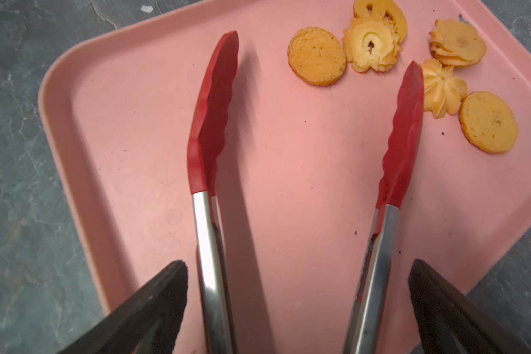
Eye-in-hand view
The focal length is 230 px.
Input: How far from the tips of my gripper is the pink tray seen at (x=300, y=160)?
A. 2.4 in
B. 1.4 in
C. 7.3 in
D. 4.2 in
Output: A
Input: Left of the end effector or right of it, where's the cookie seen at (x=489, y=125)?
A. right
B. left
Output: A
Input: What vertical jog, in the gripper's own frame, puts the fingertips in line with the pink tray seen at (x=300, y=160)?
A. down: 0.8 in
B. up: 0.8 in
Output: B
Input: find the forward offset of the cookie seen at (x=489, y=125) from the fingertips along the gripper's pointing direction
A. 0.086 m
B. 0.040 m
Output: A
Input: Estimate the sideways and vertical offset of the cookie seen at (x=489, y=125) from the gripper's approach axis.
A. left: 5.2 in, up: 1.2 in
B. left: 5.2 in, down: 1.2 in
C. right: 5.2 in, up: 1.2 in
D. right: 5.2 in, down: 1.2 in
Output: C
